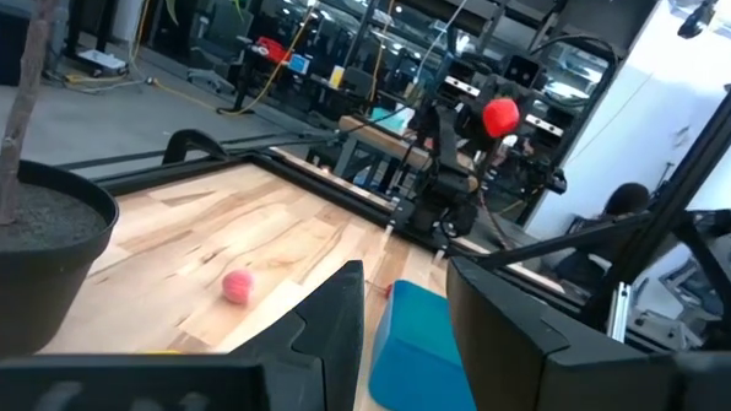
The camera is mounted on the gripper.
how far away is the tub at column 418, row 349 from the spot at column 454, row 238
Report lengths in centimetres.
49.3 centimetres
Length of the straight line joining the spot at column 291, row 77 and the spot at column 95, row 225? Report lengths in centimetres.
388.5 centimetres
Is the tub at column 418, row 349 at less than 20 centimetres from the camera? Yes or no?
no
How far is the spot at column 22, row 10 to the spot at column 352, row 195? Report lengths in centimetres.
302.9 centimetres
How far apart, point to point, are the spot at column 137, row 77 and the spot at column 93, row 210? Report lengths in centimetres.
436.7 centimetres
Can you tell how far the spot at column 454, row 238 is from the camera? Report lengths in centimetres.
80.3 centimetres
